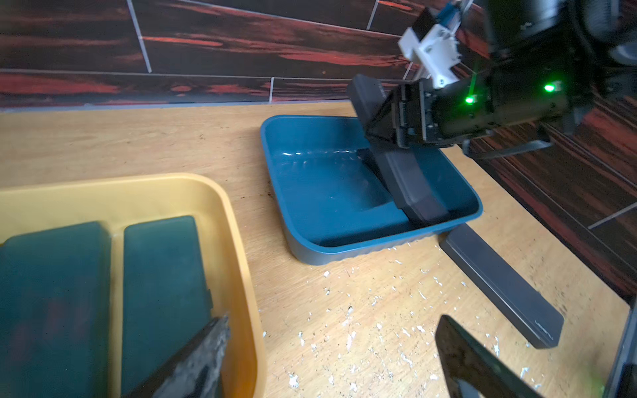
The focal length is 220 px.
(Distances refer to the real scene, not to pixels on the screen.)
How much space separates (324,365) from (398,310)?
0.123 m

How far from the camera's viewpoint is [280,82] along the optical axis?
20.80 inches

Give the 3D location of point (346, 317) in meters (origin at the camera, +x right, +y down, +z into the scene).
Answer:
(0.026, 0.139, 0.284)

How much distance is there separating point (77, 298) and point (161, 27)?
1.239 feet

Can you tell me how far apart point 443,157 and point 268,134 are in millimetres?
334

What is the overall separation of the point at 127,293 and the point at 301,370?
0.612 feet

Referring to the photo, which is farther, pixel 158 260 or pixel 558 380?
pixel 558 380

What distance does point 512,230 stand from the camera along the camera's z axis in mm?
496

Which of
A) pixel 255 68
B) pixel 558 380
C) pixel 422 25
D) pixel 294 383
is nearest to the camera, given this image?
pixel 294 383

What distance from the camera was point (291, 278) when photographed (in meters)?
0.293

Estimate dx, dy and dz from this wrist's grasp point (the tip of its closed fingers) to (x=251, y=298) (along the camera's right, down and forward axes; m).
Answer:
(-0.067, 0.031, 0.105)

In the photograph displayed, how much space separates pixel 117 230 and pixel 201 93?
1.019 feet

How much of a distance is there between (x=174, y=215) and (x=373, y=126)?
10.91 inches

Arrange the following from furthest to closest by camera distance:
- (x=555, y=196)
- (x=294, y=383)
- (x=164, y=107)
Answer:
(x=555, y=196) > (x=164, y=107) > (x=294, y=383)

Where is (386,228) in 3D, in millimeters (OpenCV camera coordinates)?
(106, 45, 388)

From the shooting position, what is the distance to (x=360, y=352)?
26.4cm

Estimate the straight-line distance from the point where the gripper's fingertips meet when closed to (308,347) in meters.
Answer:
0.190

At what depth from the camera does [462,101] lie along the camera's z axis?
22.2 cm

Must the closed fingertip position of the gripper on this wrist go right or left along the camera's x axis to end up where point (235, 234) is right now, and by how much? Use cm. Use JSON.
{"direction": "left", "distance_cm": 9.4}

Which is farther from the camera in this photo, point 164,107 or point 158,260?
point 164,107

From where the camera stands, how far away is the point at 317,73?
562 mm

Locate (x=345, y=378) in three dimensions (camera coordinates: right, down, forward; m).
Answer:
(0.022, 0.183, 0.245)

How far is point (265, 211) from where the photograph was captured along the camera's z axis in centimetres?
34.5

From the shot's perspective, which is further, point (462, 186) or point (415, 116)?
point (462, 186)

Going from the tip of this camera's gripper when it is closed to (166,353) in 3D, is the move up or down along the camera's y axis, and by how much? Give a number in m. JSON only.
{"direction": "down", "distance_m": 0.074}

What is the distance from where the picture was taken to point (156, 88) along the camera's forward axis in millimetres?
411

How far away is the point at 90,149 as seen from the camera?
0.332m
